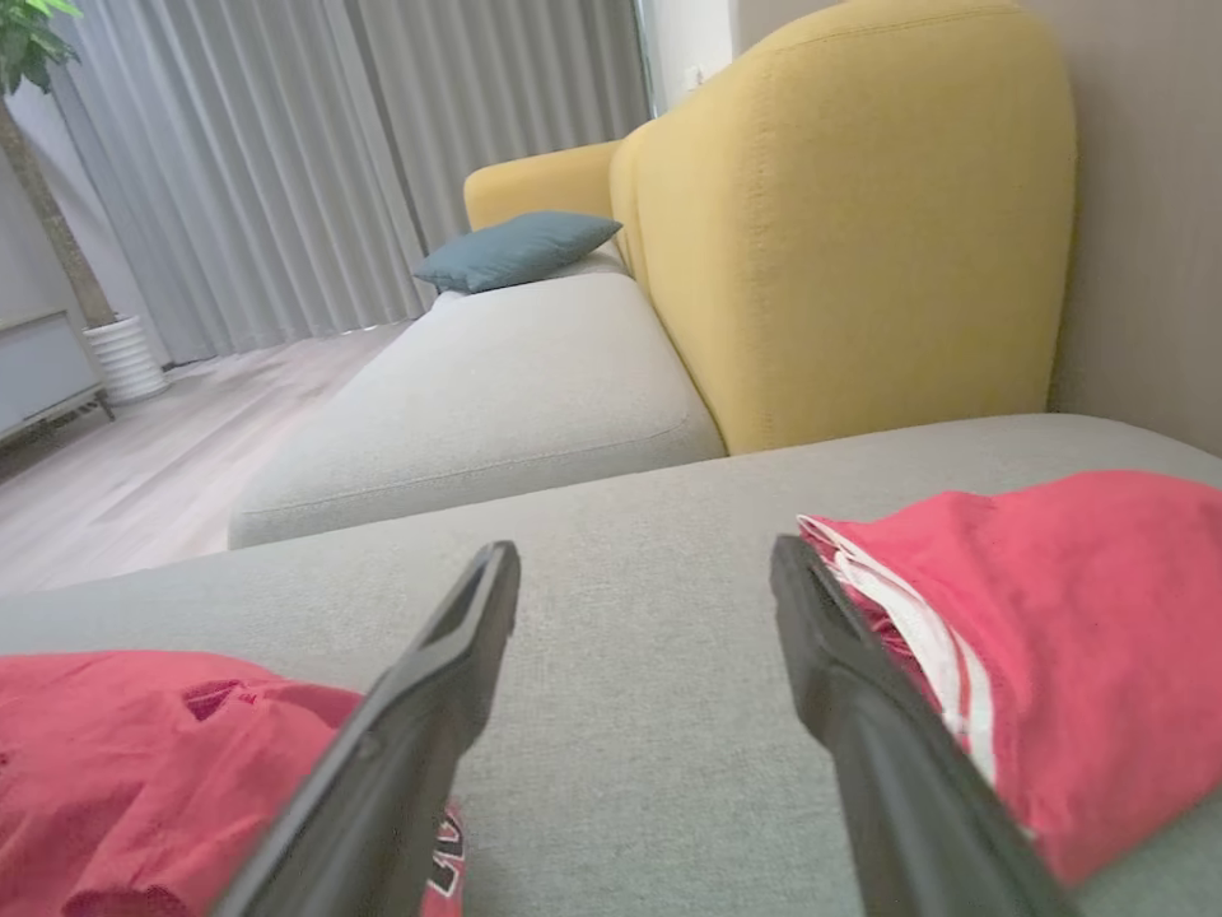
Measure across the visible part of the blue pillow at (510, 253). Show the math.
Actual span: about 53.8 cm
Edge pixels: (431, 282), (608, 219)
Span in pixels = sqrt((608 - 431)^2 + (282 - 219)^2) = 188 px
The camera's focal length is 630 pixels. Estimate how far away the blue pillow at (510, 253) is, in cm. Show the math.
Distance = focal length * actual span / span in pixels = 630 * 53.8 / 188 = 180.3 cm
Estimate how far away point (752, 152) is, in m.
0.52
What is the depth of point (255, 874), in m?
0.06
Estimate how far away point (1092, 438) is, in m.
0.44
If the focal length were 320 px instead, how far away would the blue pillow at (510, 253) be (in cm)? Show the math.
Distance = focal length * actual span / span in pixels = 320 * 53.8 / 188 = 91.6 cm
